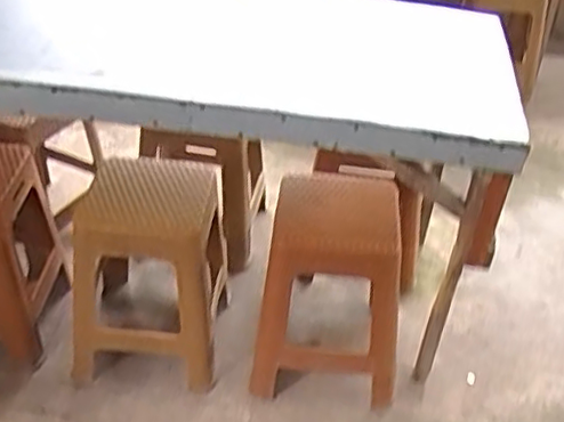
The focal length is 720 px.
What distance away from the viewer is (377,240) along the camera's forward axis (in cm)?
160.5

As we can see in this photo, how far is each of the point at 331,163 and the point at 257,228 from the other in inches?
22.91

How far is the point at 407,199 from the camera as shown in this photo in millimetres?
2016

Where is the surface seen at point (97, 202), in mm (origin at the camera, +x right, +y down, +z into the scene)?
(-450, -21, 1775)

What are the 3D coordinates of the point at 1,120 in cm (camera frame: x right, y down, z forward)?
(-73.3, -23.8, 190.2)

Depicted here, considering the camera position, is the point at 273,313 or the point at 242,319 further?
the point at 242,319

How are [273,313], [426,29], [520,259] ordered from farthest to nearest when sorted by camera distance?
[520,259] > [426,29] > [273,313]

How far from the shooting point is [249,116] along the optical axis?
1.424m

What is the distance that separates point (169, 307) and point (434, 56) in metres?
1.037

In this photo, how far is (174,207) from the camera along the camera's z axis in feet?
5.671

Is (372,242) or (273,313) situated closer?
(372,242)

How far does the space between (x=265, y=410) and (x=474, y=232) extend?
67.5cm

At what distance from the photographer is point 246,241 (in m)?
2.216

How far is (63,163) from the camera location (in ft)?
8.049

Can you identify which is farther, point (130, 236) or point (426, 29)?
point (426, 29)

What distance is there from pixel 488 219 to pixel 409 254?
621mm

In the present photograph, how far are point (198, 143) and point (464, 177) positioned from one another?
93.6 cm

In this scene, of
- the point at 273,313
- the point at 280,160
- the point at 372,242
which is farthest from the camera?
the point at 280,160

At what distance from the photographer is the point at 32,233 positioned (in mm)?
1966

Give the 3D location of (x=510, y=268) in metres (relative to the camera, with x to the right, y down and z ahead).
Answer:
(0.717, 0.181, 2.239)

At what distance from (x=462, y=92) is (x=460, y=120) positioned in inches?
3.12

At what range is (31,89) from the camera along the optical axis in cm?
148.2

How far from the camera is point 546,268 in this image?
230.9 centimetres
